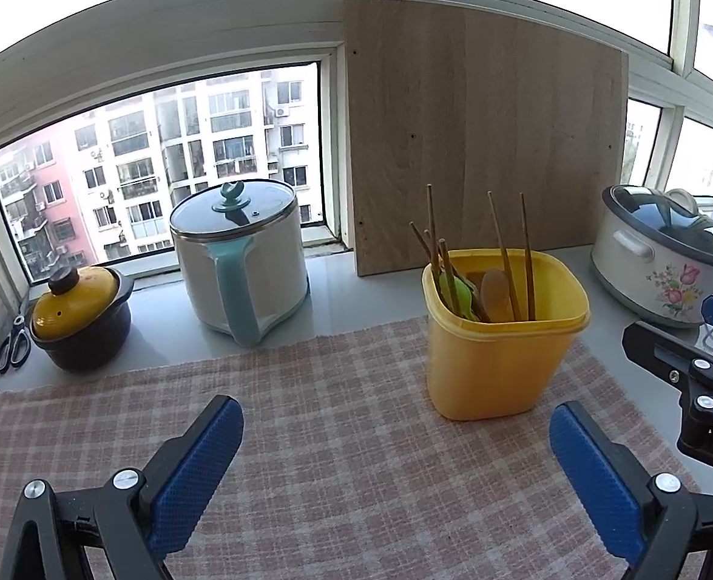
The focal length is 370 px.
Depth of the point at (680, 274) from the viewer?
~37.1 centimeters

Estimate the distance from the camera to the point at (162, 205).
~57.3 centimeters

Which sits closer to the camera, the point at (381, 116) or the point at (265, 508), in this frame?
the point at (265, 508)

Depth comparison between the point at (349, 8) and the point at (185, 470): which is farther?
the point at (349, 8)

